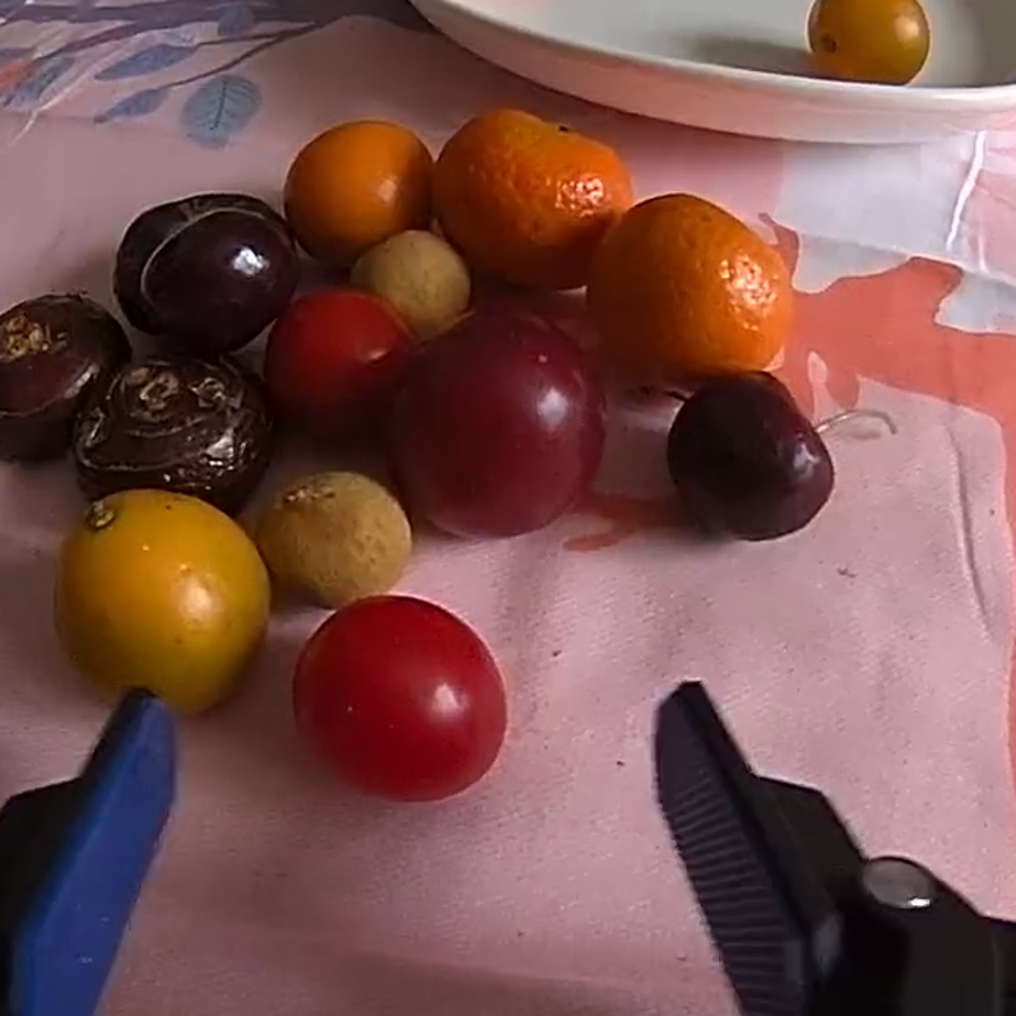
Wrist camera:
<question>Which half, top or bottom, does the small orange at (866, 28) occupy after the frame is given a three-quarter turn clockwise?</question>
<answer>top</answer>
<question>Starting your eye at the yellow-orange fruit at (161, 598) in the image and moving it to the small orange at (866, 28), does your gaze move left or right?</question>
<answer>right</answer>
<question>Tap the red tomato at (399, 696) on its side nearest the yellow-orange fruit at (161, 598). Does it scoot right or left as the camera sees it?</question>
<answer>right</answer>
<question>Raising the minimum range of a depth filter until one of the yellow-orange fruit at (161, 598) or the small orange at (866, 28) is dropped, which goes first?</question>
<answer>the yellow-orange fruit</answer>
